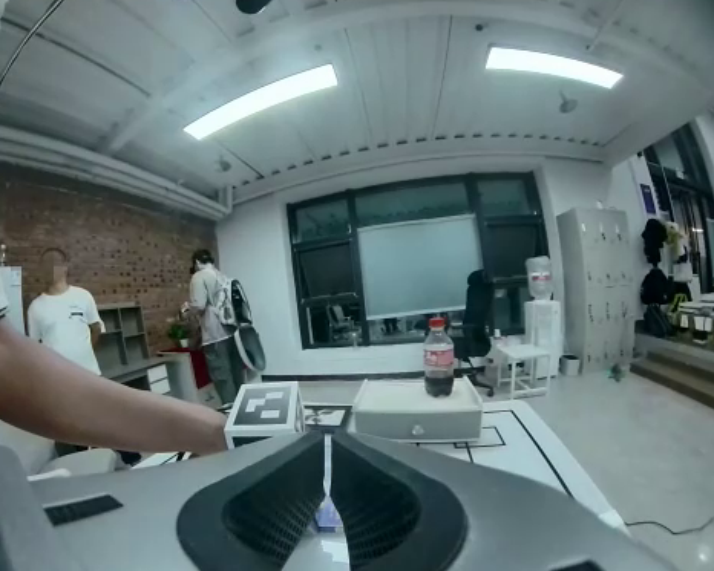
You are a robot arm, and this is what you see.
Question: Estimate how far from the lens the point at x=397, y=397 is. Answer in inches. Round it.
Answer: ~18 inches.

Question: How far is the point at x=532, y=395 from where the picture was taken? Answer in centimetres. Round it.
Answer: ~181 centimetres.

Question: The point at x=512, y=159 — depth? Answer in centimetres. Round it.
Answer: ~264 centimetres.

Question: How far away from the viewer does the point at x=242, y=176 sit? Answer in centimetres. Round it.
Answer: ~285 centimetres.

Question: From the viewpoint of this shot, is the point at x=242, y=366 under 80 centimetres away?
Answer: No.

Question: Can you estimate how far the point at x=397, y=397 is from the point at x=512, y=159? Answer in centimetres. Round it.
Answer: ~347 centimetres.

